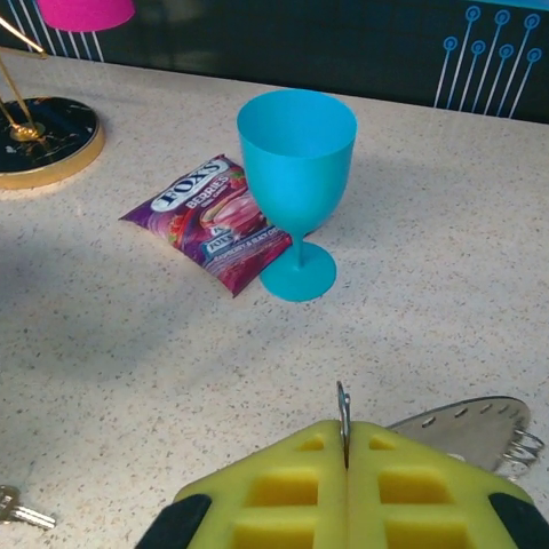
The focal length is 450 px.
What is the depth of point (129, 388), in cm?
35.4
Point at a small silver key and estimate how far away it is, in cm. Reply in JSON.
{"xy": [0, 506], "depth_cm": 29.7}
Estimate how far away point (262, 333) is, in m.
0.394
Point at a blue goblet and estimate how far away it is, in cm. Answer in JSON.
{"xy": [297, 132], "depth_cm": 34.5}
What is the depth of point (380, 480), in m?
0.069
